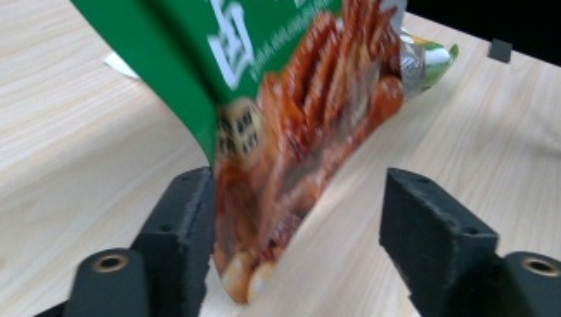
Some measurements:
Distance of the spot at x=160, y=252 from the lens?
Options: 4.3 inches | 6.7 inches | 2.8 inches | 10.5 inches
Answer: 2.8 inches
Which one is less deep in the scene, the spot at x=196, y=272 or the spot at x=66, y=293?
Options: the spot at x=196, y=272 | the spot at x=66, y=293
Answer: the spot at x=196, y=272
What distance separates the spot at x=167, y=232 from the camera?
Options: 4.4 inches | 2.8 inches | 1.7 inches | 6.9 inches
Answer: 2.8 inches
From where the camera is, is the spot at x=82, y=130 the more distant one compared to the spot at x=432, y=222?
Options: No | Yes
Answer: Yes
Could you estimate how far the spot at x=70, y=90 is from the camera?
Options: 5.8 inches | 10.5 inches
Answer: 10.5 inches
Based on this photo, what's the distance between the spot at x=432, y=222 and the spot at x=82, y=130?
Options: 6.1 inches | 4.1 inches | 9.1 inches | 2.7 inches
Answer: 9.1 inches
